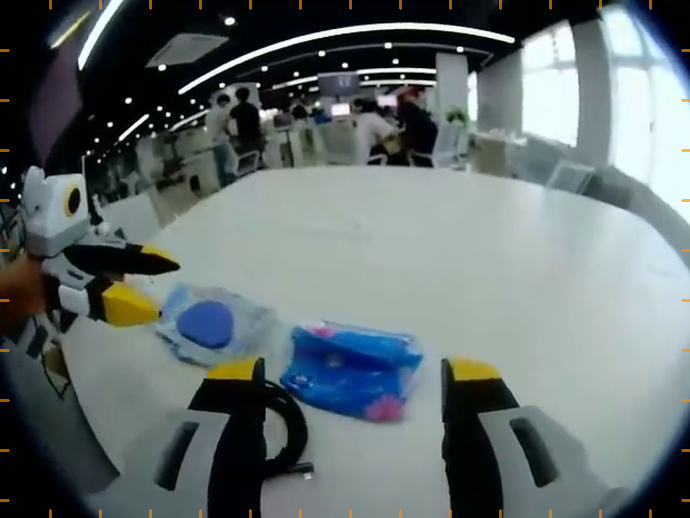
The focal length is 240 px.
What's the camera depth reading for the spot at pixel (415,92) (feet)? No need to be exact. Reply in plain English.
About 14 feet from the camera.

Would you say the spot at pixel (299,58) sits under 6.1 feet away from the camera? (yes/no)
no

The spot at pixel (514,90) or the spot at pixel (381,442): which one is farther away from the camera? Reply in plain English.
The spot at pixel (514,90) is the more distant one.

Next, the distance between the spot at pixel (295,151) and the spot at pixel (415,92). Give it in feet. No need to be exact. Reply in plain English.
I get 11 feet.

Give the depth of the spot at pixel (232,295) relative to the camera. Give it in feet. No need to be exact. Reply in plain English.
The depth is 1 foot.

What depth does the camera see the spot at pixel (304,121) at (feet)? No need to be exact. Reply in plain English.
That's 12 feet.

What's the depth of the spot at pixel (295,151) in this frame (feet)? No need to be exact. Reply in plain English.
It's roughly 12 feet from the lens.

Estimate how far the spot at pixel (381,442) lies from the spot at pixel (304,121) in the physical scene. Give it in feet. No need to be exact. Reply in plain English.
That's roughly 14 feet.

